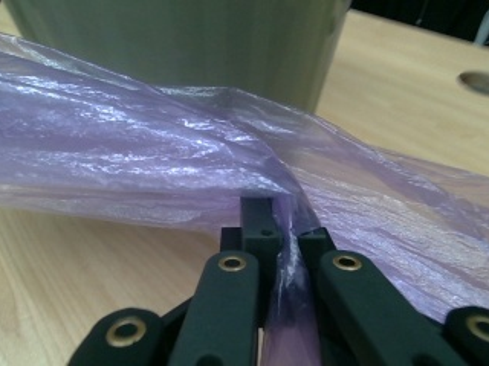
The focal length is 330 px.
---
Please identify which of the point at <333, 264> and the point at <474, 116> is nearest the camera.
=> The point at <333, 264>.
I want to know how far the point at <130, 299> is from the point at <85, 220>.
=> Around 6.0cm.
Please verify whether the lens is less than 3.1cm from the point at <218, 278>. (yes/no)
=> No.
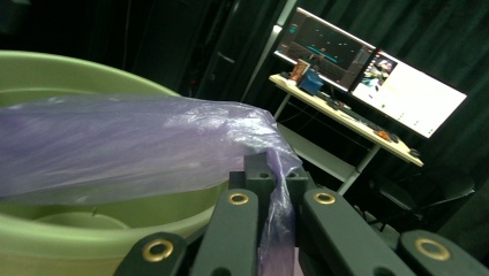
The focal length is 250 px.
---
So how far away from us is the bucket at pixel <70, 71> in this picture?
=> Around 23.8cm.
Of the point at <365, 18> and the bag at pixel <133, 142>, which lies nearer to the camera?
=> The bag at pixel <133, 142>.
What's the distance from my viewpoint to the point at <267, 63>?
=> Around 202.3cm.
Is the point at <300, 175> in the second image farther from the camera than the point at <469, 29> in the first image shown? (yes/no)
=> No.
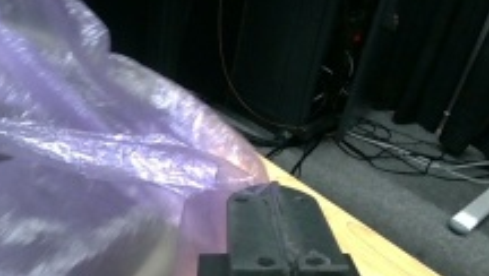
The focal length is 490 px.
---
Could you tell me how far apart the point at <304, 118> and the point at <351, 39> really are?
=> Around 33.1cm.
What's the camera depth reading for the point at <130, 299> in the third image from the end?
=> Around 15.8cm.
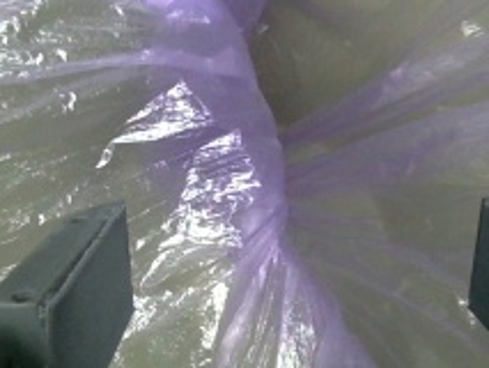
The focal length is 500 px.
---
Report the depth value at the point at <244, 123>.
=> Around 12.2cm.
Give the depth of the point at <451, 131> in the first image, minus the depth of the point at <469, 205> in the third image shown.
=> -142.6cm.
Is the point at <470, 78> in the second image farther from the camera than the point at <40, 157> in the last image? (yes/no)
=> Yes.
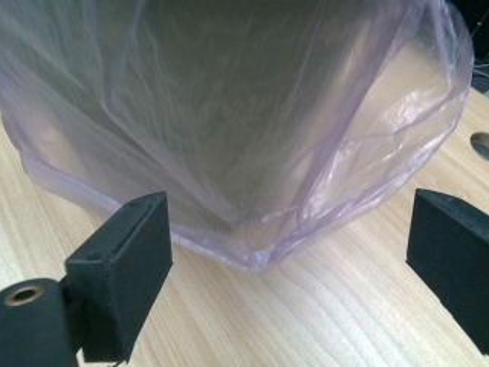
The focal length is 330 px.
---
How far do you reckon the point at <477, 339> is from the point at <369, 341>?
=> Around 17.2cm.
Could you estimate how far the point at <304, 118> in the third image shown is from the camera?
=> Around 173.5cm.
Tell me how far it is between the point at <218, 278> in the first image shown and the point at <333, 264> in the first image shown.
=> Around 2.4cm.
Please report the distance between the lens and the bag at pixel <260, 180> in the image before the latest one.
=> Around 12.4cm.
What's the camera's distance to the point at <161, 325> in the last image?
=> Around 21.4cm.
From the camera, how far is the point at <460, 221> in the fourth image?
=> Around 13.1cm.
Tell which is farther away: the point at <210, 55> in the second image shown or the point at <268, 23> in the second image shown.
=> The point at <268, 23> in the second image shown.
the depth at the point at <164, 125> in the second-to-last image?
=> Around 10.5cm.
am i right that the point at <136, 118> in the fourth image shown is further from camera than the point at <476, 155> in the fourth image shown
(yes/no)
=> No.
